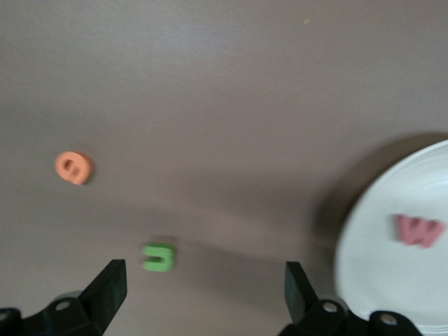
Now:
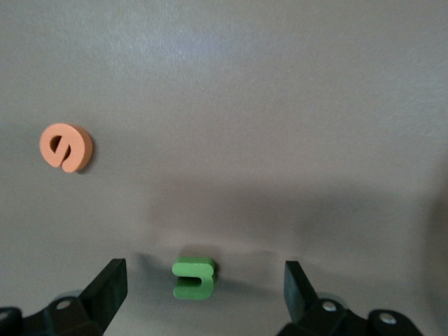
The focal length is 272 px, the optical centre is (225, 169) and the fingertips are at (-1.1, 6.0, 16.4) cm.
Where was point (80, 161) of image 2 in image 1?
[84, 176]
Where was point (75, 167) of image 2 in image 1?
[81, 181]
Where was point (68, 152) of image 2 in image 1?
[76, 171]
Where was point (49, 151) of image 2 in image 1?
[62, 170]
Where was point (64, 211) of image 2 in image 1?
[72, 210]
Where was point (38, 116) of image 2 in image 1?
[55, 145]
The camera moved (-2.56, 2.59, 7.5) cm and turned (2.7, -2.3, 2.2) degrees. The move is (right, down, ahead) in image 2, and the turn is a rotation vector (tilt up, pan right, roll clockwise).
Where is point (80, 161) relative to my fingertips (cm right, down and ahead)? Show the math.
In image 1: (84, 176)
Lens distortion: small
With the camera's turn undone = (84, 176) rotated by (-2.7, 2.3, -2.2) degrees = (98, 194)
Parallax in y = 194 − 161 = 33 px
Pixels from centre = 194 − 169 = 25 px
Depth = (focal length × move down − pixels from centre × move ahead) / parallax = (272 × 2.59 − 25 × 7.5) / 33 = (704.48 − 187.5) / 33 = 516.98 / 33 = 15.7 cm
Right of the camera = (x − centre x) × depth / focal length = (80 − 225) × 15.7 / 272 = -8.4 cm
Down from the camera = (y − centre y) × depth / focal length = (161 − 169) × 15.7 / 272 = -0.5 cm
From the fingertips = (right, down, depth) − fingertips = (-8.4, -0.5, 15.7) − (-1.1, 6.0, 16.4) = (-7.3, -6.5, -0.7) cm
Between the fingers? no
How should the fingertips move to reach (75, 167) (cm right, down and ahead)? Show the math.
In image 1: (81, 181)
Lens distortion: small
With the camera's turn undone = (81, 181) rotated by (-2.7, 2.3, -2.2) degrees = (95, 199)
Parallax in y = 199 − 167 = 32 px
Pixels from centre = 199 − 169 = 30 px
Depth = (focal length × move down − pixels from centre × move ahead) / parallax = (272 × 2.59 − 30 × 7.5) / 32 = (704.48 − 225) / 32 = 479.48 / 32 = 15.0 cm
Right of the camera = (x − centre x) × depth / focal length = (75 − 225) × 15.0 / 272 = -8.3 cm
Down from the camera = (y − centre y) × depth / focal length = (167 − 169) × 15.0 / 272 = -0.1 cm
From the fingertips = (right, down, depth) − fingertips = (-8.3, -0.1, 15.0) − (-1.1, 6.0, 16.4) = (-7.2, -6.1, -1.4) cm
Between the fingers? no
